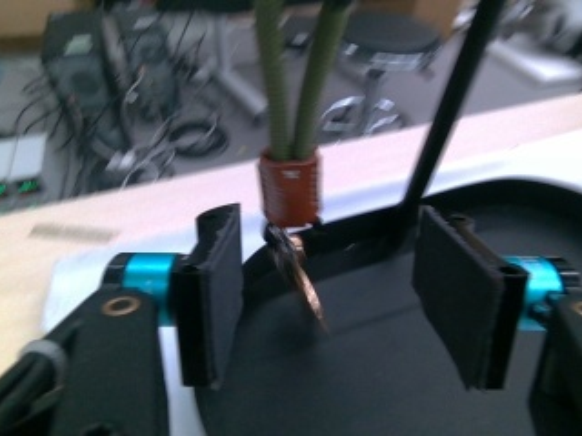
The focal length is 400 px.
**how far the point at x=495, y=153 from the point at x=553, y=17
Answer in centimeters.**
Roughly 233.2 cm.

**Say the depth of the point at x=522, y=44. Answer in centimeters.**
Close to 218.8 cm.

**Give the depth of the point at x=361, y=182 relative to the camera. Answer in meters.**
Approximately 0.353 m.

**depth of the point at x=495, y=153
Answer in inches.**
It's 14.3 in away.

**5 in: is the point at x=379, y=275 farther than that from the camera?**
yes

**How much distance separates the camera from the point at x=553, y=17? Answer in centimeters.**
Close to 208.3 cm.

